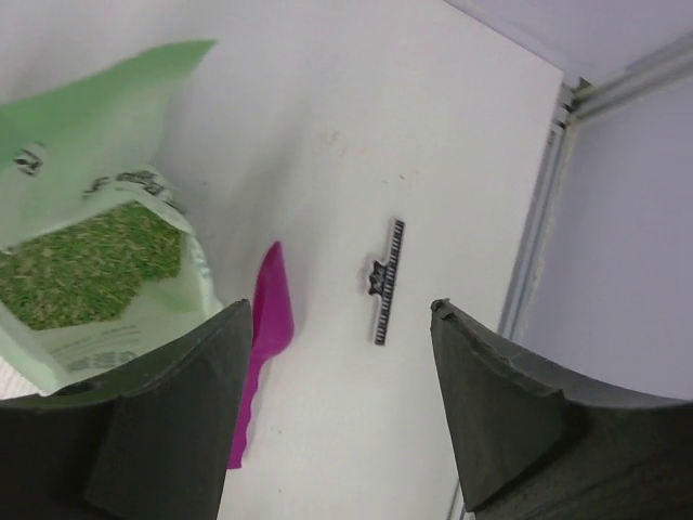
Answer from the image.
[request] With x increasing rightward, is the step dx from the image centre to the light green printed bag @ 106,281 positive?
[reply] No.
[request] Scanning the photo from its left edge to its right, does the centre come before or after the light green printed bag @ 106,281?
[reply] After.
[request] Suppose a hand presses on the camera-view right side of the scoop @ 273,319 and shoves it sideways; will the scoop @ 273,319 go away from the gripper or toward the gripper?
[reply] Away from the gripper.
